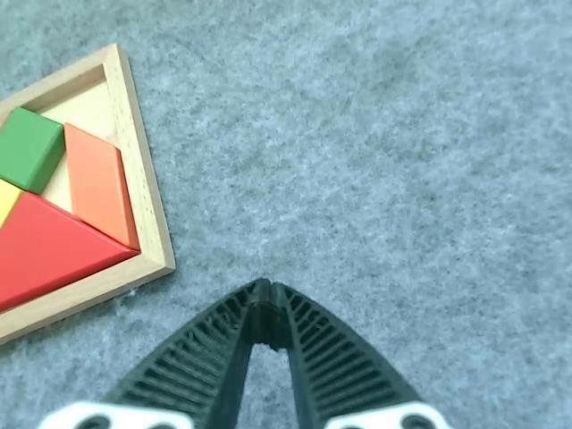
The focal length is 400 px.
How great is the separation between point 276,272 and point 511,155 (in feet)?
0.31

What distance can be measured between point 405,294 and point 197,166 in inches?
4.02

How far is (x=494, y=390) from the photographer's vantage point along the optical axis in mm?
127

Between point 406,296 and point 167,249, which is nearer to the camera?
point 406,296

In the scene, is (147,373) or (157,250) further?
(157,250)

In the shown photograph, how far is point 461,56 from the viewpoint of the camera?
16.0 cm

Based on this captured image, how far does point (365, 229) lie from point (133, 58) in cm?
14.8

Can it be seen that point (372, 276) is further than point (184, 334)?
Yes

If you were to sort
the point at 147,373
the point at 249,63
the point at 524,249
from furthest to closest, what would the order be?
the point at 249,63, the point at 524,249, the point at 147,373

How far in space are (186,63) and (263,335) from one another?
0.466 ft

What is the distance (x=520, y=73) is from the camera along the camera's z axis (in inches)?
5.97

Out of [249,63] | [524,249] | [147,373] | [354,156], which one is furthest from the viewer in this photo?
[249,63]

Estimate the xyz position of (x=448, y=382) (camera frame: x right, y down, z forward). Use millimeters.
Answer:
(49, 54, 131)

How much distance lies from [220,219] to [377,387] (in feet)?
0.34

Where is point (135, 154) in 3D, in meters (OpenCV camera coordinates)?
(-0.071, -0.027, 0.177)

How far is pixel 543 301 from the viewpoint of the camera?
0.13 metres

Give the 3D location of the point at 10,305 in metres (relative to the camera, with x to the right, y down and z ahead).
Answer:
(-0.123, 0.039, 0.173)

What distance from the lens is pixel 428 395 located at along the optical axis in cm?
13.2

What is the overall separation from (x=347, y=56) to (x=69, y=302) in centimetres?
15.4

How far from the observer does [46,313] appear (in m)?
0.17

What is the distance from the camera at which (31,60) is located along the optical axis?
22.5cm

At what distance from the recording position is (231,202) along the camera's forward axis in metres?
0.17

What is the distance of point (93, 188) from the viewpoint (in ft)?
0.58
